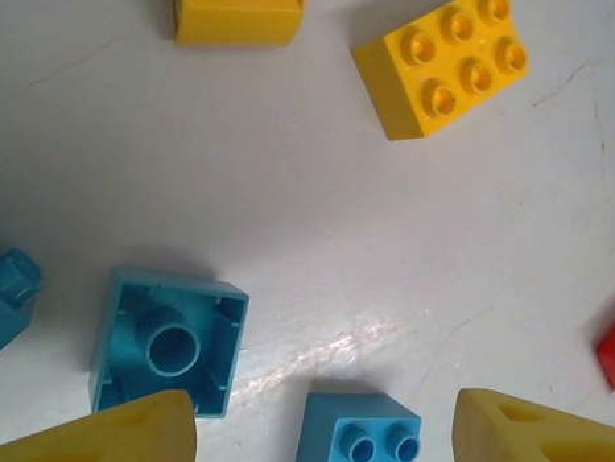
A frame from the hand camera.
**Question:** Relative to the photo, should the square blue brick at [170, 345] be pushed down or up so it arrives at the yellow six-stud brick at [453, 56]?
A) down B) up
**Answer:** B) up

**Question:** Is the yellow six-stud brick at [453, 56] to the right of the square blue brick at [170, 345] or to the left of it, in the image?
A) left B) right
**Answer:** B) right

